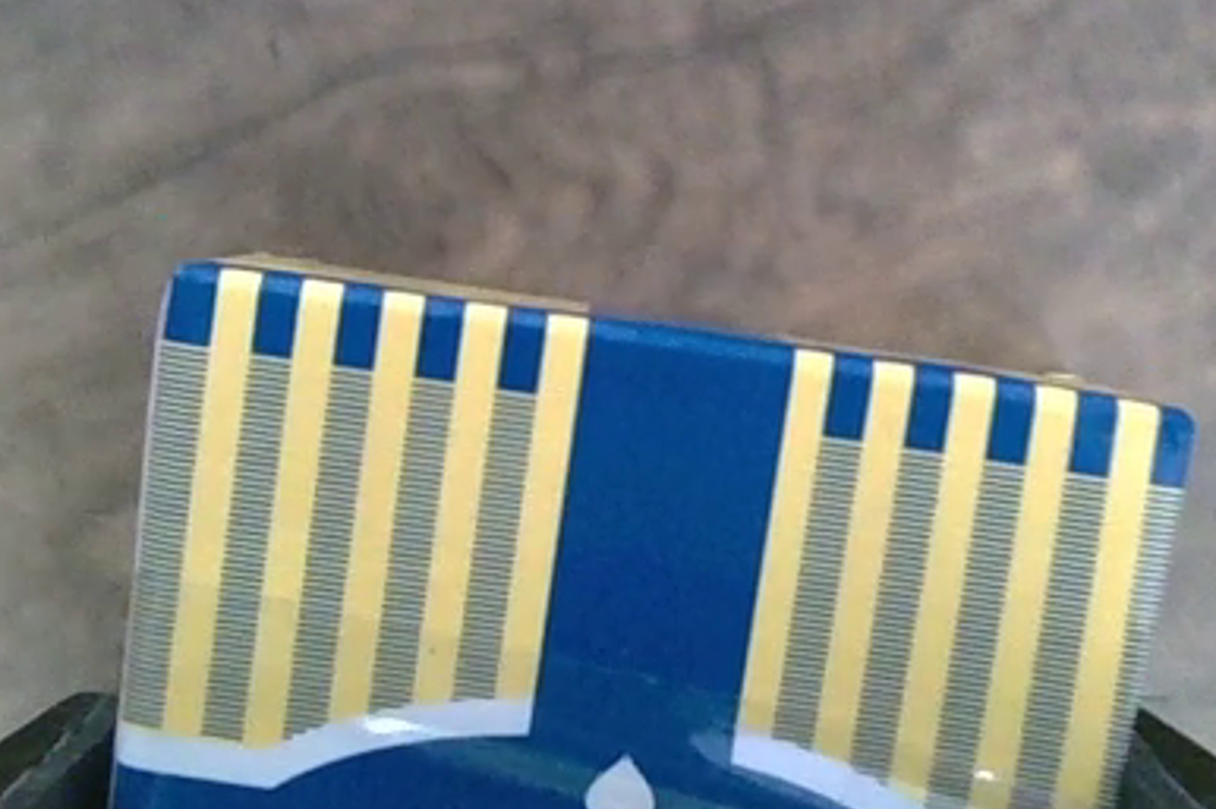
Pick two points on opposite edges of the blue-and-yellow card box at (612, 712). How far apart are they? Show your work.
Physical size ~ 6.0 cm
Edges: (125, 663), (1122, 764)
Size in pixels = sqrt((1122 - 125)**2 + (764 - 663)**2) = 1002 px
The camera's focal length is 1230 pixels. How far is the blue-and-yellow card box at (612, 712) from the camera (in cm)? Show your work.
Distance from the camera = focal length * physical size / size in pixels = 1230 * 6.0 / 1002 = 7.4 cm
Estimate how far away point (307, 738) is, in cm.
7.2
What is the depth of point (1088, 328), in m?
0.095
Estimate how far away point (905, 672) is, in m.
0.072
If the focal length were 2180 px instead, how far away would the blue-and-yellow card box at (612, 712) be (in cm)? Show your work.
Distance from the camera = focal length * physical size / size in pixels = 2180 * 6.0 / 1002 = 13.1 cm
